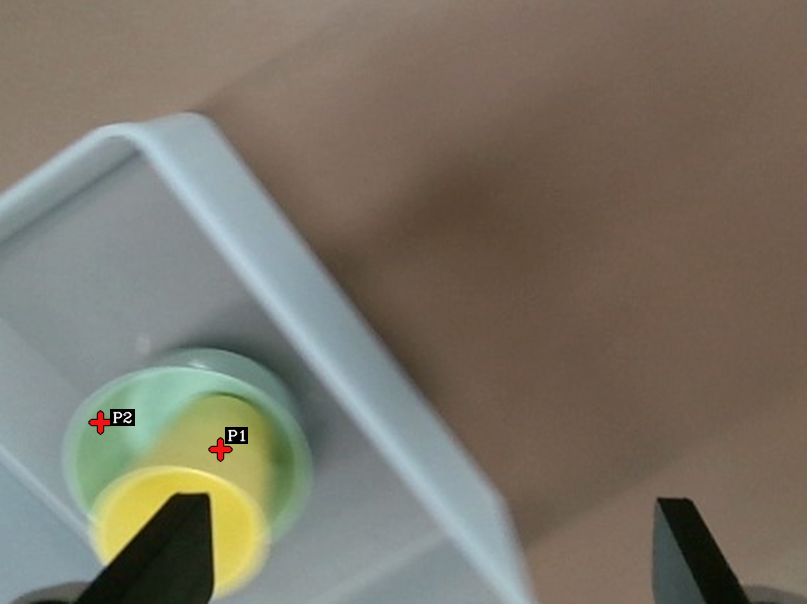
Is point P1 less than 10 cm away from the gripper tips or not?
No.
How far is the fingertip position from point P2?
About 31.7 cm.
